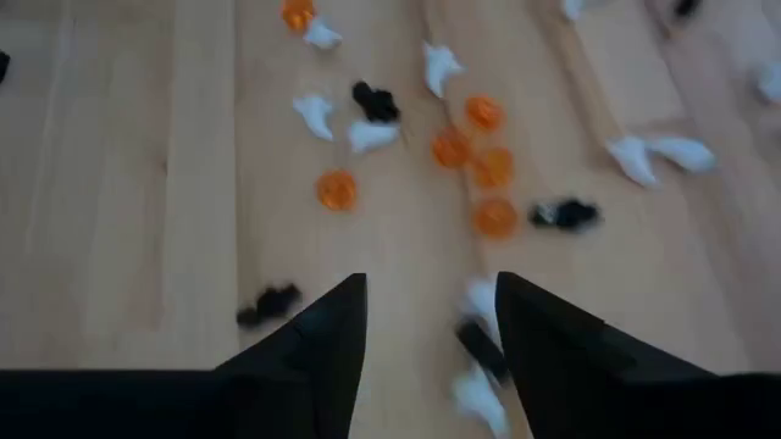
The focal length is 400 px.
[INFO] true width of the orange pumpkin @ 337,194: 2.2 cm
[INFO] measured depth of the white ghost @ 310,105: 25.0 cm
